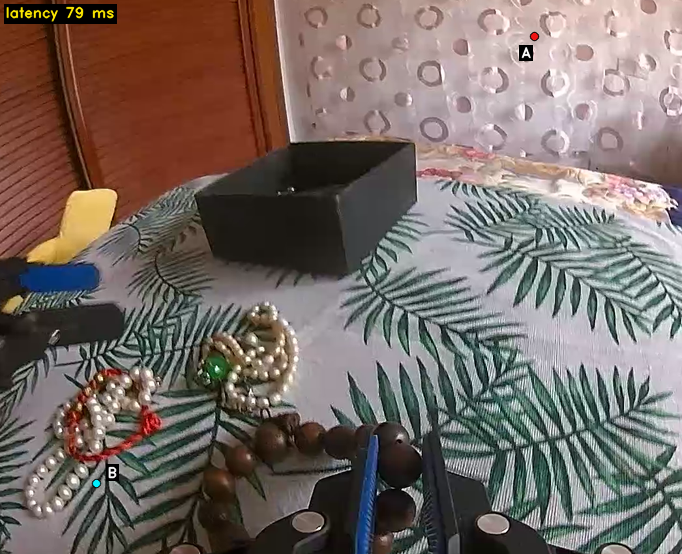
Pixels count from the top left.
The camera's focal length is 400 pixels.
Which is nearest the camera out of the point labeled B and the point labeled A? The point labeled B.
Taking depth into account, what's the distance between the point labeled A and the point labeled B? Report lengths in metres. 2.16 meters.
